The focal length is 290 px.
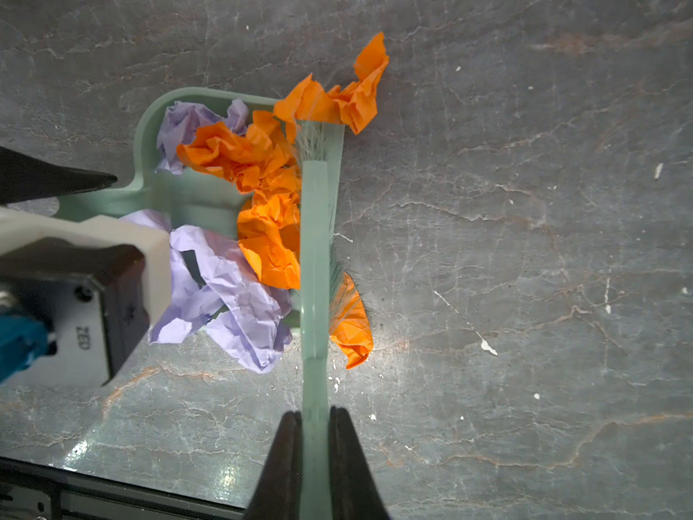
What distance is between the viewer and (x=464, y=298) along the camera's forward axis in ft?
0.737

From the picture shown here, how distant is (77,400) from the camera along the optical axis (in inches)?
9.12

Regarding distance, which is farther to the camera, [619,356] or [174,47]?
[619,356]

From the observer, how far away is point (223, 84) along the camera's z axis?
0.615 ft

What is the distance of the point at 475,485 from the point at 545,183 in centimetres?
23.2

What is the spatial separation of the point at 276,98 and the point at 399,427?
0.253 meters

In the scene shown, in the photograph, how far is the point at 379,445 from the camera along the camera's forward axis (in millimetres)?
249

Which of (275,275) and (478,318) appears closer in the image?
(275,275)

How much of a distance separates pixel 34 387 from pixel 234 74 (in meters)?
0.303

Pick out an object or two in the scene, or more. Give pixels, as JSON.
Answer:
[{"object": "pale green brush", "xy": [315, 225]}]

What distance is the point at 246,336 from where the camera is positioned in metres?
0.171

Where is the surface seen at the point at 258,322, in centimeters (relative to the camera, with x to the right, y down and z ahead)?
(-5.4, 3.6, 17.2)

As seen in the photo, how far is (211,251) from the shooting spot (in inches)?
6.17

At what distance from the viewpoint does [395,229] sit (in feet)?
0.696

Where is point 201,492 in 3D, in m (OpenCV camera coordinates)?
(-0.134, 0.201, 0.254)

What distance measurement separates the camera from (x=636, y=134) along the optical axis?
0.206 meters

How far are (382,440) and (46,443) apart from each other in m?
0.309

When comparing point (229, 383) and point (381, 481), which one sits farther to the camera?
point (381, 481)
